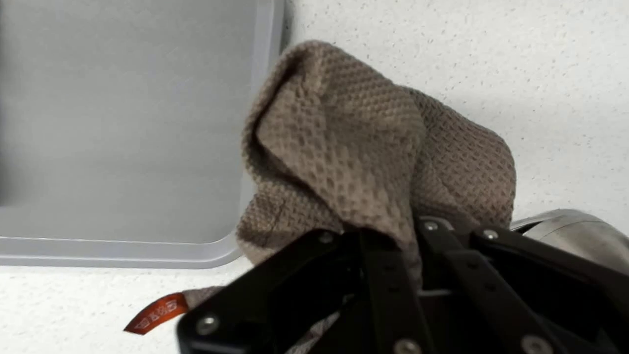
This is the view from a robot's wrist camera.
Prompt: Check whether the distance from the camera to the tray at x=126, y=122 is below 20 cm. Write 1 for yes and 0 for no.
Response: 0

Prompt: Depth-wise, which is further back, point x=445, y=183 or point x=225, y=112?
Response: point x=225, y=112

Prompt: What is the direct line distance between point x=225, y=112 and the tray at x=126, y=122, in centimeters? Round it. Number only.
Response: 8

Prompt: please estimate depth for point x=550, y=75
Give it in centimeters. Round it. Number only.
Response: 35

